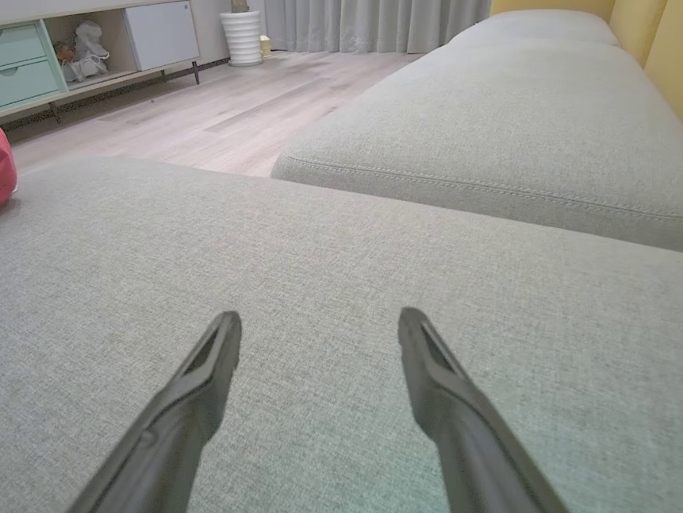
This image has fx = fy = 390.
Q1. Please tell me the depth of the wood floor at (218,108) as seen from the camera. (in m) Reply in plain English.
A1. Seen from the camera, the wood floor at (218,108) lies at a depth of 2.17 meters.

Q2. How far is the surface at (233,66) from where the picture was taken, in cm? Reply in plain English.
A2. In this image, the depth of the surface at (233,66) is roughly 331 centimeters.

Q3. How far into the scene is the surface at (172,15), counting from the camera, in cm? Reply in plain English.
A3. The surface at (172,15) appears at a camera distance of 241 centimeters.

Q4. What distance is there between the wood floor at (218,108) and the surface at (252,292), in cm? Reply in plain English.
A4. In the real scene, the wood floor at (218,108) and the surface at (252,292) are separated by 222 centimeters, point to point.

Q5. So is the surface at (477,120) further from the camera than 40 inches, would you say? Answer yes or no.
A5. no

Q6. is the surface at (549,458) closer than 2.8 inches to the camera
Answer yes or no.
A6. no

